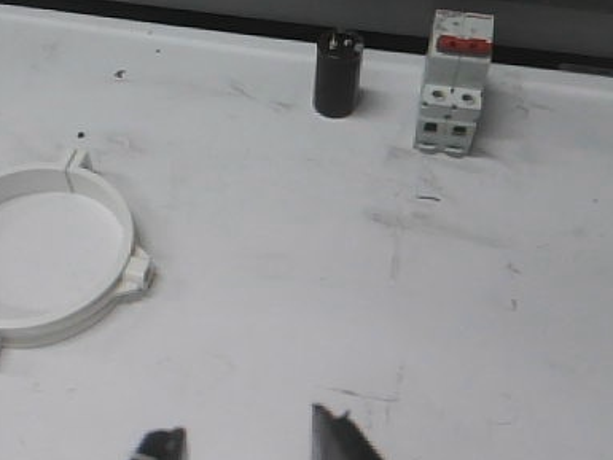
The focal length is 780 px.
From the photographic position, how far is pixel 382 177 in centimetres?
50.5

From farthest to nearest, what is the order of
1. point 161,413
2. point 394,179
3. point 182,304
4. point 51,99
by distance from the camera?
point 51,99 > point 394,179 > point 182,304 > point 161,413

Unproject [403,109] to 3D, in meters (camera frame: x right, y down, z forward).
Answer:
(0.065, -0.081, 0.544)

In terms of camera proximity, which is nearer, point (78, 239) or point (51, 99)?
point (78, 239)

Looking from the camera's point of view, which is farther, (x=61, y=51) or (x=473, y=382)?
(x=61, y=51)

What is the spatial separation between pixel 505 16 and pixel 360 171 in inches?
6.07

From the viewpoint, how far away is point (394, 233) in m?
0.48

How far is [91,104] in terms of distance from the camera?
0.54m

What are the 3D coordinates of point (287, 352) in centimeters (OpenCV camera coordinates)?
(-1.0, 6.7, 42.4)

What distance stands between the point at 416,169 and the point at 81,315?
0.23m

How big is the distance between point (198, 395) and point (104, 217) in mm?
139

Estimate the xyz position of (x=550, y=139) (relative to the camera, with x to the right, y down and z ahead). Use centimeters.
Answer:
(15.6, -5.8, 52.9)

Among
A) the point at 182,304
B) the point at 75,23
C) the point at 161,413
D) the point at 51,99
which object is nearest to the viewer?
the point at 161,413

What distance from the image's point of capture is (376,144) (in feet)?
1.72

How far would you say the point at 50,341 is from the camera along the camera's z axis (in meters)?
0.42

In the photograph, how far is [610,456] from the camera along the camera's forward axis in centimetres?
39.4

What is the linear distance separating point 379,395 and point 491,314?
8.2 cm

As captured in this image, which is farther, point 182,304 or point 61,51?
point 61,51

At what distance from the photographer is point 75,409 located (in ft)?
1.30

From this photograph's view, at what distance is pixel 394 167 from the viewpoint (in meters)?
0.51

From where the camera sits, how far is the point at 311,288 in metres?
0.45

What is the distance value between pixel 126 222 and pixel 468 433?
222 millimetres

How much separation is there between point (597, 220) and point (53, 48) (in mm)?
392
